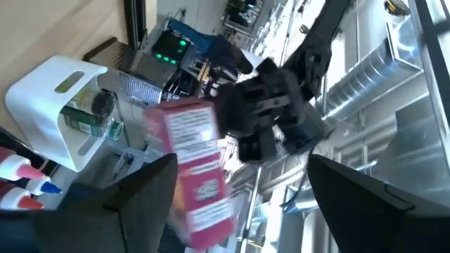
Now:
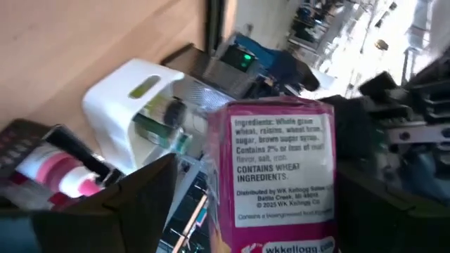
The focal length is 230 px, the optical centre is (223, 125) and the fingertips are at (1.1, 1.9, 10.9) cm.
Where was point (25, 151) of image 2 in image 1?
out of view
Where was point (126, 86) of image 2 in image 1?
[51, 82]
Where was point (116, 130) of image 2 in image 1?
[45, 122]
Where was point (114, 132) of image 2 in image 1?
[44, 125]
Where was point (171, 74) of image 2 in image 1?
[95, 69]
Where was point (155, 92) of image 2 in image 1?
[80, 86]
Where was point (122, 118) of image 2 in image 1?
[51, 111]
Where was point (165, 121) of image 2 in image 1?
[94, 111]
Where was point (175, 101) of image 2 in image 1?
[102, 93]
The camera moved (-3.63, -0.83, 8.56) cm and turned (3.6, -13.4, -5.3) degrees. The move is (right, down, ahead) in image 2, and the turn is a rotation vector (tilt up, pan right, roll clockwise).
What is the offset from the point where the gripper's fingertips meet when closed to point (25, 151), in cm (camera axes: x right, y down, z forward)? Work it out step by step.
Same point in image 1: out of view, so can't triangulate
Depth by eye ≈ 21.0 cm
Right of the camera ≈ -18.4 cm
Down from the camera ≈ 2.4 cm
Offset = (right, down, depth) - fingertips = (-18.4, 2.4, 21.0) - (1.1, 1.9, 10.9) = (-19.5, 0.5, 10.1) cm
Between the fingers? no
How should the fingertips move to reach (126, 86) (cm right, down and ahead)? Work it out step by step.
Same point in image 1: (51, 82)
Lens distortion: small
Corrected for the turn = (51, 82) rotated by (-3.6, 13.4, 5.3) degrees = (128, 90)
Disparity in y = 90 - 86 = 4 px, too small to triangulate
Depth by eye ≈ 31.5 cm
Right of the camera ≈ -13.5 cm
Down from the camera ≈ -5.3 cm
Offset = (right, down, depth) - fingertips = (-13.5, -5.3, 31.5) - (1.1, 1.9, 10.9) = (-14.6, -7.2, 20.6) cm
Between the fingers? no
